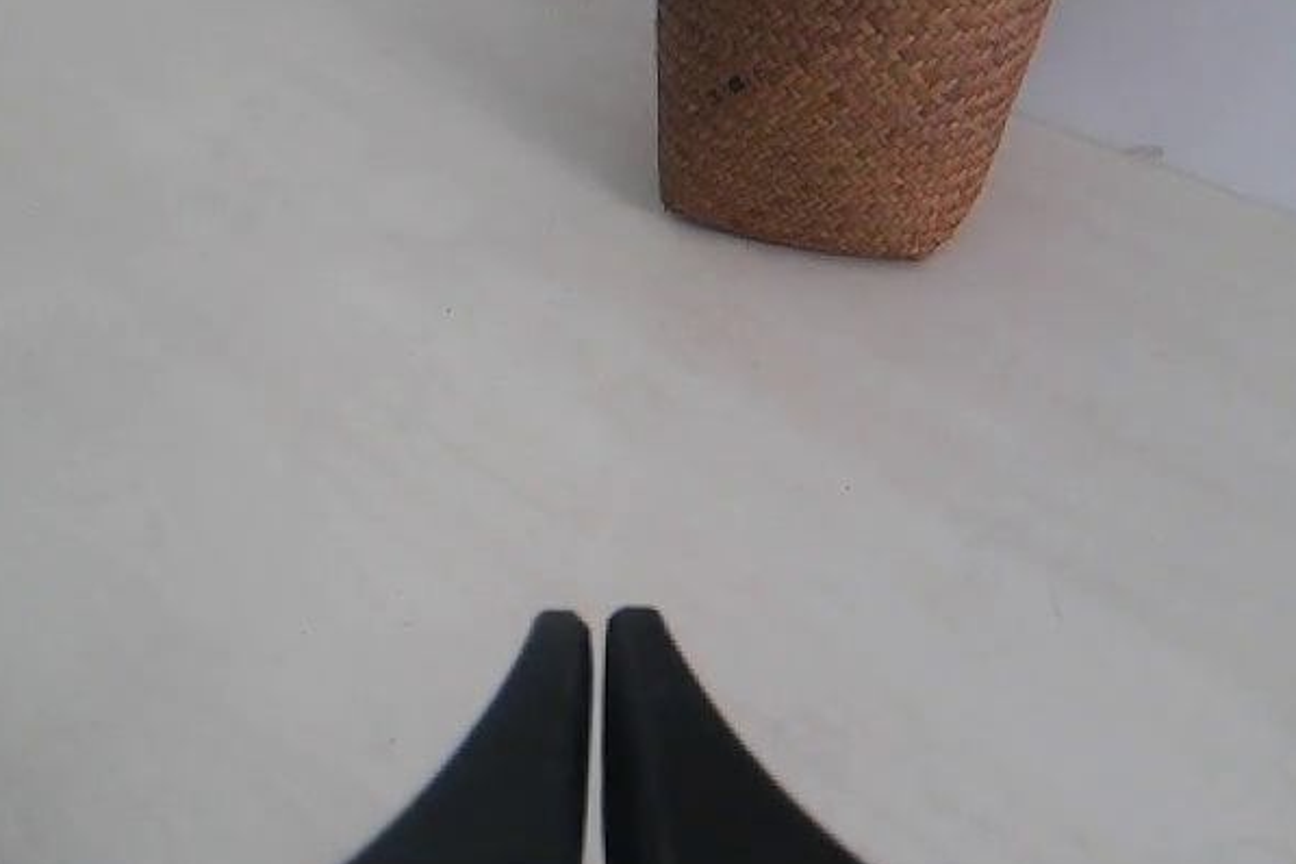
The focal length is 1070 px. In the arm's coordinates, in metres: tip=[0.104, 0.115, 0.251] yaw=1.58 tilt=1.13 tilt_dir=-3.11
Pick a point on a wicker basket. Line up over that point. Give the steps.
Wicker basket: at (852, 72)
Going straight down, the gripper lands: below the picture
Gap right in the picture ≈ 0.109 m
Gap up in the picture ≈ 0.390 m
Picture right, in the arm's axes = (cos(yaw), sin(yaw)) = (cos(1.58), sin(1.58)) = (-0.009, 1.000)
Picture up, in the arm's axes = (-sin(yaw), cos(yaw)) = (-1.000, -0.009)
Move = gap right * picture right + gap up * picture up = 0.109 * (-0.009, 1.000) + 0.390 * (-1.000, -0.009) = (-0.391, 0.105) m
Target = tip + move = (0.104, 0.115) + (-0.391, 0.105) = (-0.287, 0.220) m
Length of the move = sqrt((-0.391)^2 + 0.105^2) = 0.405 m
Lined up before the move (within 0.02 m)? 0.405 >= 0.02, so no
